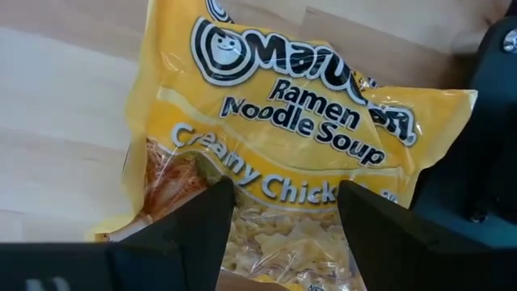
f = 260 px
What's the left-right separation from the fingertips to the yellow crinkly creamy-chicken ramen packet @ [283, 137]? [millimeters] A rough figure will do. Write numbers in words. Left by three millimetres.
What's the z-distance of the yellow crinkly creamy-chicken ramen packet @ [283, 137] from the camera? [millimeters] A rough figure will do. Write numbers in words. Ninety-seven millimetres.
